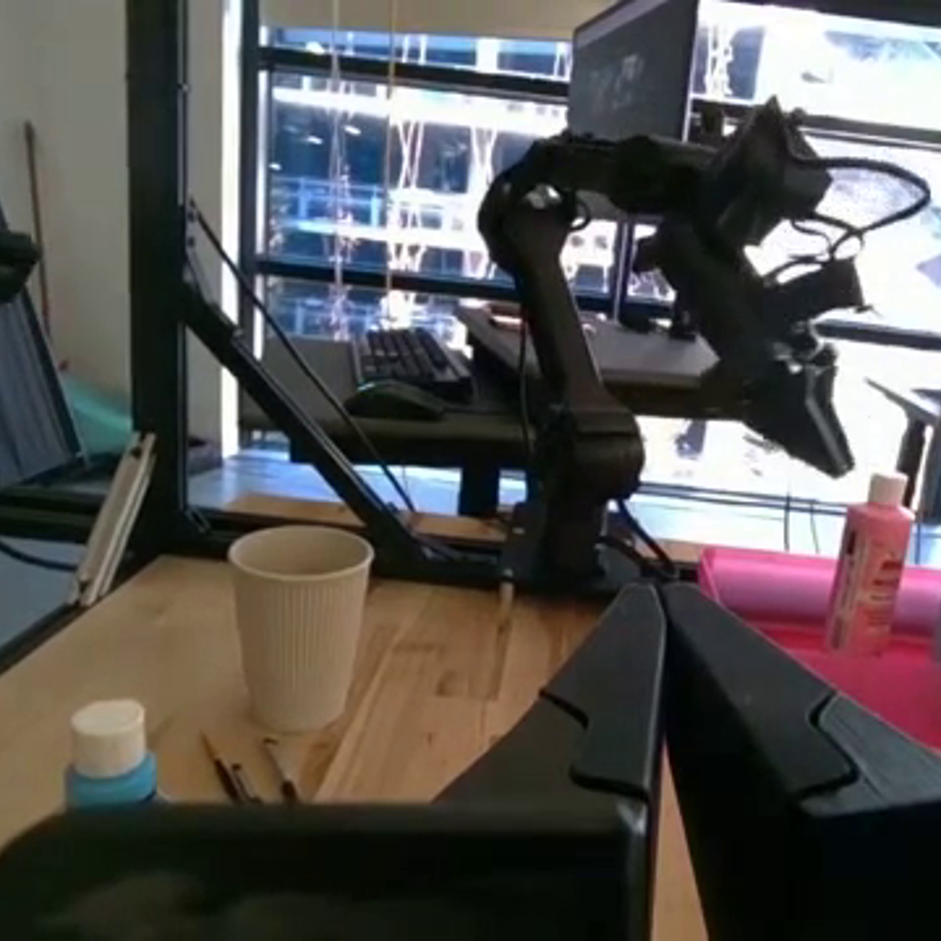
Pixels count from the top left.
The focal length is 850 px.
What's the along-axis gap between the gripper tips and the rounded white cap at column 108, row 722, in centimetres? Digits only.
18.6
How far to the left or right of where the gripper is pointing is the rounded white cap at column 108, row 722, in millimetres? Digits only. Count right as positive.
-205
